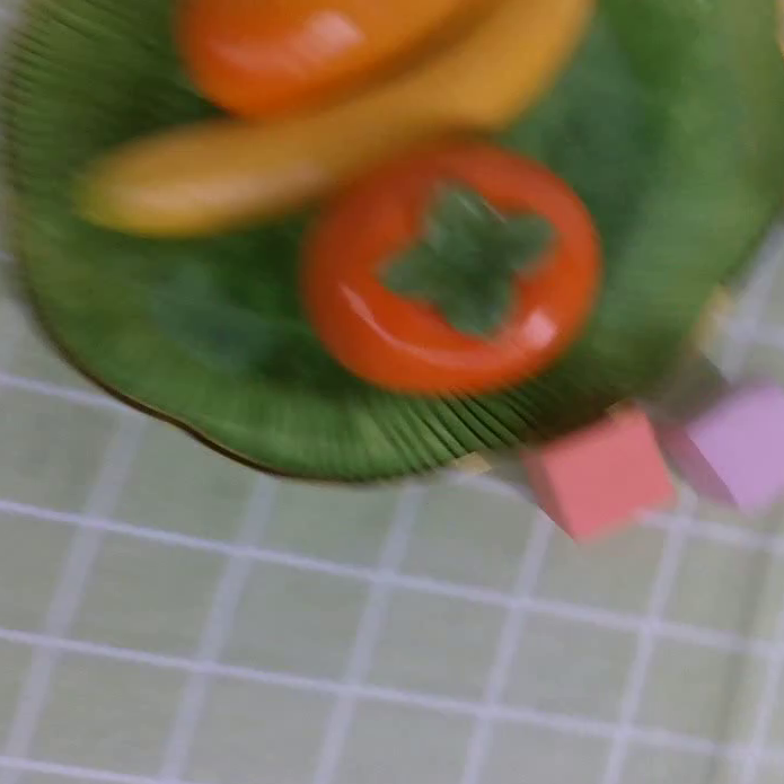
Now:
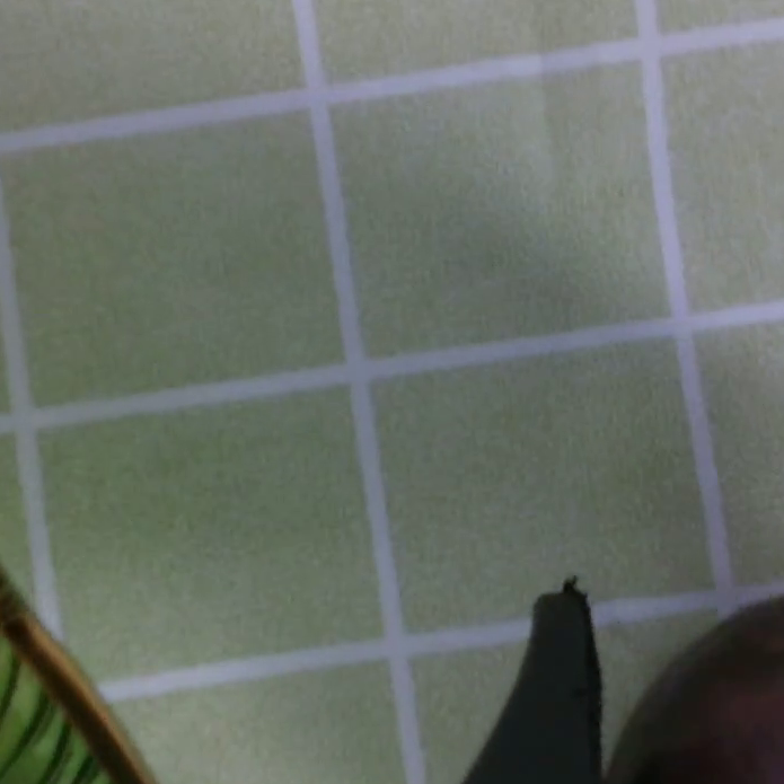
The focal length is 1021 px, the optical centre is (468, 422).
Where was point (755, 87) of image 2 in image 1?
out of view
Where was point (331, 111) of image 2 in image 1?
out of view
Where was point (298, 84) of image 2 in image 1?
out of view
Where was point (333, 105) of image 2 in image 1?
out of view
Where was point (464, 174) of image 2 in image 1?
out of view
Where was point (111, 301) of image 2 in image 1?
out of view
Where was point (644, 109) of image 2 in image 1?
out of view
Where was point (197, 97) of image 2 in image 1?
out of view
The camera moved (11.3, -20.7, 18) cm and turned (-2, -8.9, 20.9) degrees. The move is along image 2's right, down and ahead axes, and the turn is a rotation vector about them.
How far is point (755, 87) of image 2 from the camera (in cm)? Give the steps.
Match in image 1: out of view, so can't triangulate
Estimated depth ≈ 15.6 cm
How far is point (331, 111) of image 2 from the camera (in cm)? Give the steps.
Match in image 1: out of view, so can't triangulate
Estimated depth ≈ 15.6 cm
